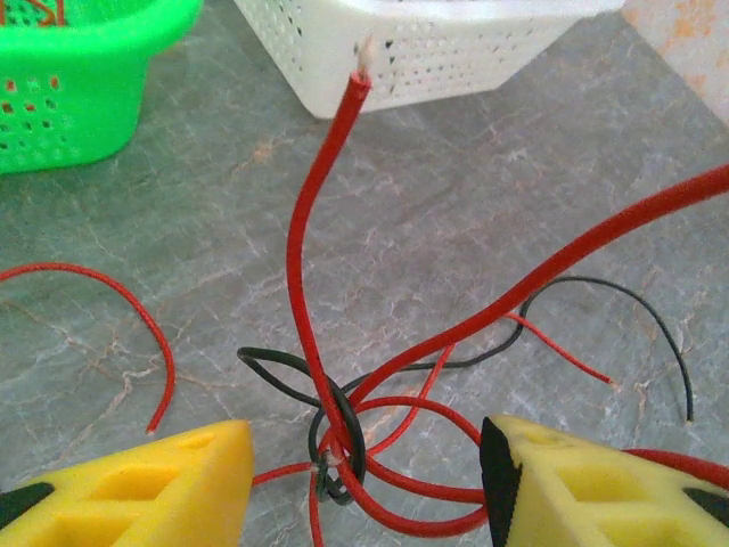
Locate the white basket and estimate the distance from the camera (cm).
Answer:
[456, 57], 28.8 cm

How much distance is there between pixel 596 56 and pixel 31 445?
603mm

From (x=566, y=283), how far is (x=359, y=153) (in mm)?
167

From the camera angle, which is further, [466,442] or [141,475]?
[466,442]

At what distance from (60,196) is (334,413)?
0.195 metres

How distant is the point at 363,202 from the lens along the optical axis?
0.283 meters

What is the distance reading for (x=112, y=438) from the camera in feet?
0.585

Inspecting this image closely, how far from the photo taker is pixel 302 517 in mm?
186

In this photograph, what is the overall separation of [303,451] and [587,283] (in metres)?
0.228

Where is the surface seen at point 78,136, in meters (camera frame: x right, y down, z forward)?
(-0.130, -0.064, 0.205)

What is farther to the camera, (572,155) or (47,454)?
(572,155)

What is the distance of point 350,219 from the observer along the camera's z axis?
0.273 metres

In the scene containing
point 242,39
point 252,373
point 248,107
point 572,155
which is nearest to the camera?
point 252,373

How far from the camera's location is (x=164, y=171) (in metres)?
0.248

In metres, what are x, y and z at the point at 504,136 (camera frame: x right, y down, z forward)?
(0.119, -0.114, 0.368)

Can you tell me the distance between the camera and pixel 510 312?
275mm

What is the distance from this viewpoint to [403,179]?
305mm

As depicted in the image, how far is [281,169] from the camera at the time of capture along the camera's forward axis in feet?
0.904
